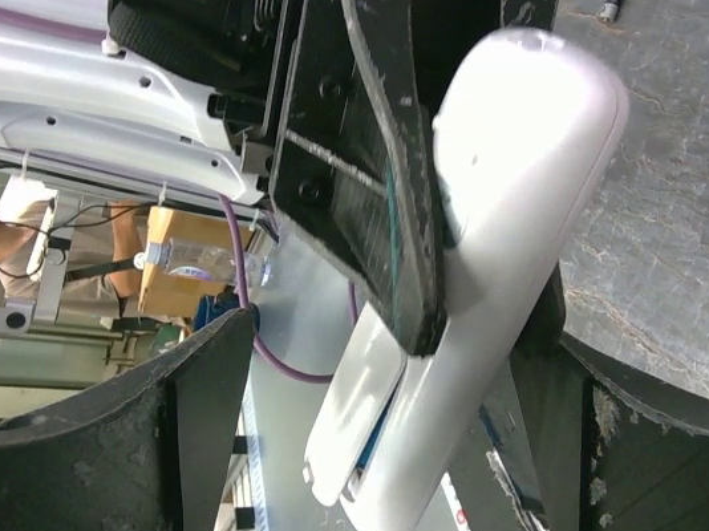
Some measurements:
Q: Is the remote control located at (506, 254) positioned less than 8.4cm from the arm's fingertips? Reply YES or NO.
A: YES
